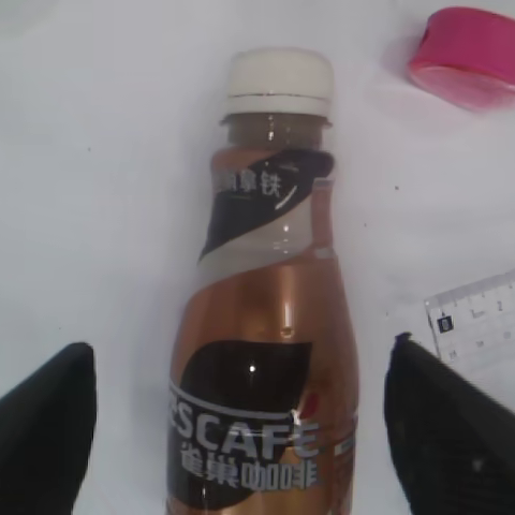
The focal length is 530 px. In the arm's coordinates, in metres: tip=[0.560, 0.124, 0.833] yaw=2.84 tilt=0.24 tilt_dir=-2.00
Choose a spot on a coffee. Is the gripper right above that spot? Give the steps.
Coffee: at (265, 322)
Spot straight below the gripper: (237, 352)
Offset right in the image ≈ 0.007 m
Offset up in the image ≈ 0.007 m
Image right, in the arm's axes = (cos(yaw), sin(yaw)) = (cos(2.84), sin(2.84)) = (-0.955, 0.297)
Image up, in the arm's axes = (-sin(yaw), cos(yaw)) = (-0.297, -0.955)
Move = offset right × image right + offset up × image up = 0.007 × (-0.955, 0.297) + 0.007 × (-0.297, -0.955) = (-0.009, -0.005) m
New position = tip + move = (0.560, 0.124) + (-0.009, -0.005) = (0.551, 0.119) m
Length of the move = √((-0.009)² + (-0.005)²) = 0.010 m
Lined up (within 0.02 m)? 0.010 < 0.02, so yes
